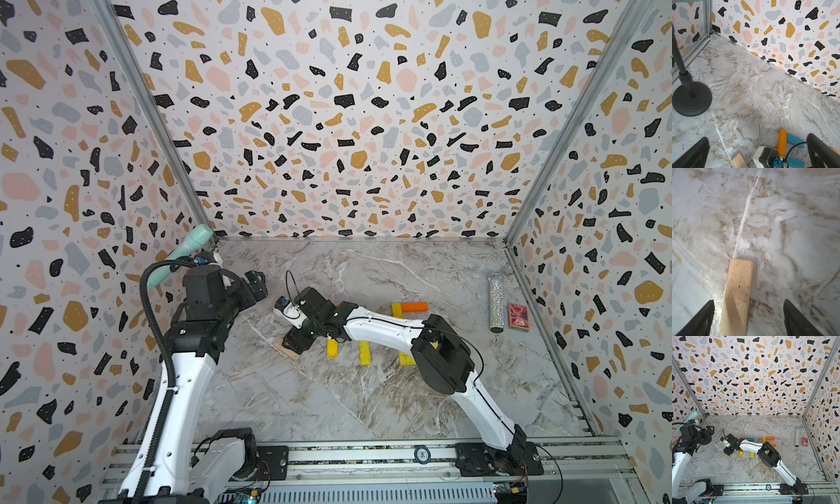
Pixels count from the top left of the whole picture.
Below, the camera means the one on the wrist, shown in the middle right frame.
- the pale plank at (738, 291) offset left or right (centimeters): 1.3 to the left
